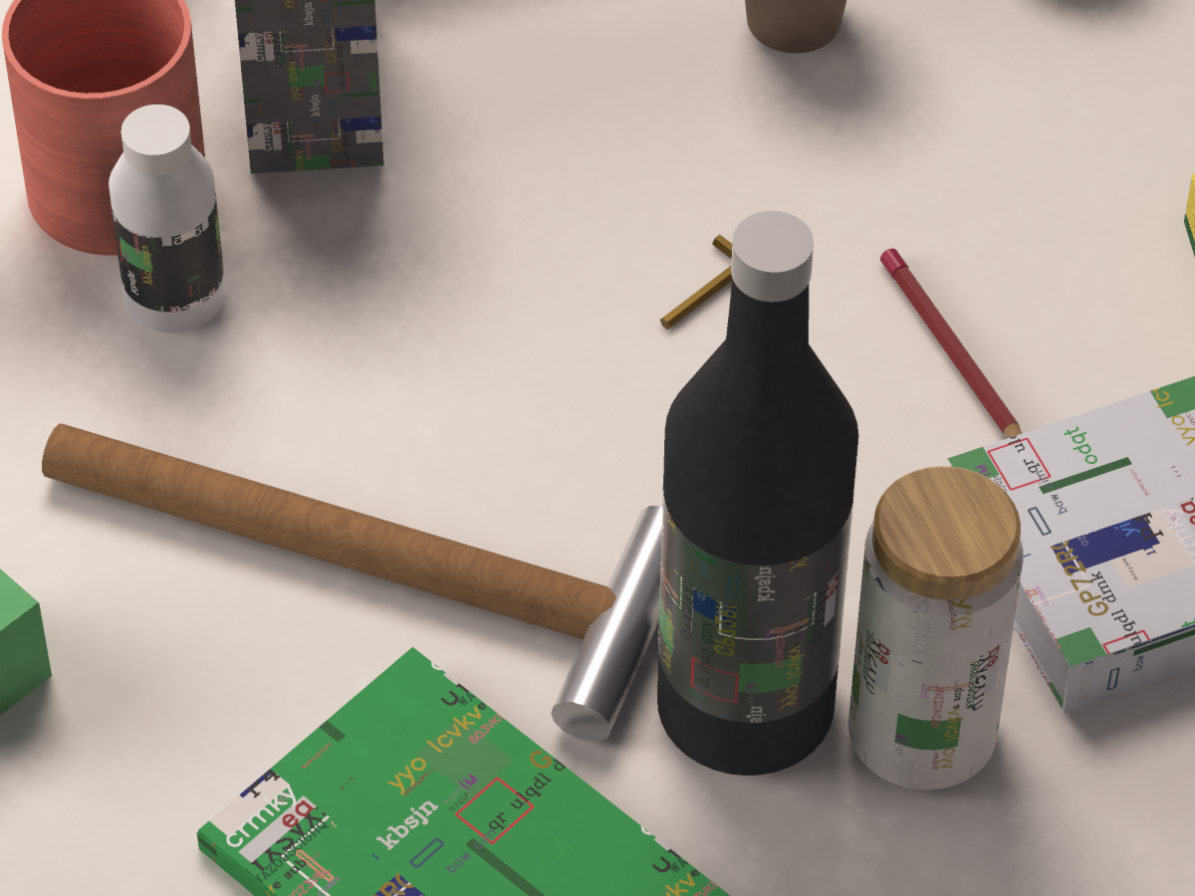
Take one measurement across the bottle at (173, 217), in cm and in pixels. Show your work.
Actual span ≈ 4.6 cm
Edge pixels: (113, 225), (217, 212)
Apparent span = √((217 − 113)² + (225 − 212)²) = 105 px
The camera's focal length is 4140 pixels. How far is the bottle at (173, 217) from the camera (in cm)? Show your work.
Distance from the camera = focal length × actual span ÷ apparent span = 4140 × 4.6 ÷ 105 = 181.4 cm
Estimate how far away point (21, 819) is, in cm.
172.8
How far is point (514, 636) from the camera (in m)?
1.787
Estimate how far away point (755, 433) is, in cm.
158.0
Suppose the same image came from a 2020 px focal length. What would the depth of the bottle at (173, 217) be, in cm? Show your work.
Distance from the camera = focal length × actual span ÷ apparent span = 2020 × 4.6 ÷ 105 = 88.5 cm
